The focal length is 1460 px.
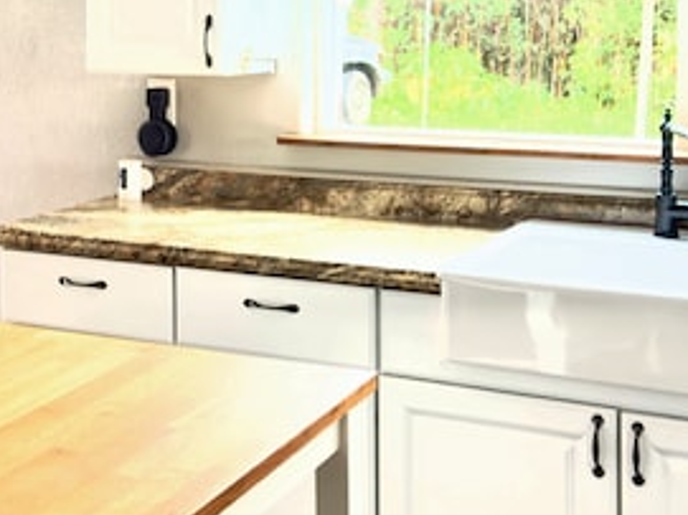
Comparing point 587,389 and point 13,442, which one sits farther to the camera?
point 587,389

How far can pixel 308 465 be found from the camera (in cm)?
199

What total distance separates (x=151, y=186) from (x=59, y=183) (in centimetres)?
30

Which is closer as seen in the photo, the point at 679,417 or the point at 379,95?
the point at 679,417

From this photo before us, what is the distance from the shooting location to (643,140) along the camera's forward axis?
332 centimetres

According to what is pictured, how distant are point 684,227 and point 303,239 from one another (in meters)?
0.80

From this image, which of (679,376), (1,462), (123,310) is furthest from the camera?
(123,310)

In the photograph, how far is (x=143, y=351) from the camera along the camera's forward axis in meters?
2.30

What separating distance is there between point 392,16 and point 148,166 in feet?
2.39

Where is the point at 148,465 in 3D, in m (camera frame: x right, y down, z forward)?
(-0.23, 0.25, 1.74)

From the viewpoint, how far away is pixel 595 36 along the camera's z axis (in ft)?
11.0

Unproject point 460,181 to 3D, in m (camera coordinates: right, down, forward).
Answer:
(0.27, -0.18, 3.43)

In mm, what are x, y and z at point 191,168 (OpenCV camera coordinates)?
(-387, -226, 3693)

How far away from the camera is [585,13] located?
3365mm

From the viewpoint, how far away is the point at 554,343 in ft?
8.62

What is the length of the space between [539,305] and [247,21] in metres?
1.15

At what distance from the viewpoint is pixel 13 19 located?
3.85m

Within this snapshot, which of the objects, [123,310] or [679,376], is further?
[123,310]

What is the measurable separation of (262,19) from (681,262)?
1.15m

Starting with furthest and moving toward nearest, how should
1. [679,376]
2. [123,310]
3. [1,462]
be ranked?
[123,310]
[679,376]
[1,462]

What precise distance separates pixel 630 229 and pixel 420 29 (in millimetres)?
737

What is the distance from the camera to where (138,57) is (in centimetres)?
340

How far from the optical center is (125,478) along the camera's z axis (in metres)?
1.69
